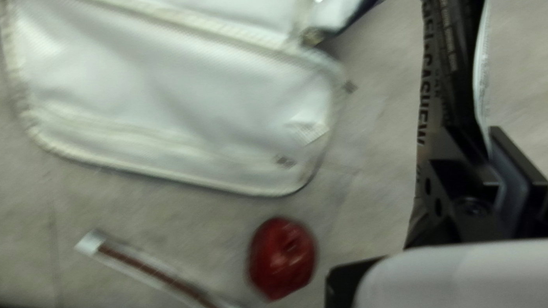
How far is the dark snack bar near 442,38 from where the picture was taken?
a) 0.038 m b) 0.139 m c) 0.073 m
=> b)
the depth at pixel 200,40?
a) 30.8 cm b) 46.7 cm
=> a)
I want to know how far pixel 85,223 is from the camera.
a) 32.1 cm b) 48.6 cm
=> b)
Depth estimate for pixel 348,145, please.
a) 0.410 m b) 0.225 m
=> a)
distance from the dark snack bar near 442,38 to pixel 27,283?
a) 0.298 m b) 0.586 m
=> b)
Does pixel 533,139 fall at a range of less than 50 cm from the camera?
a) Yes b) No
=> a)
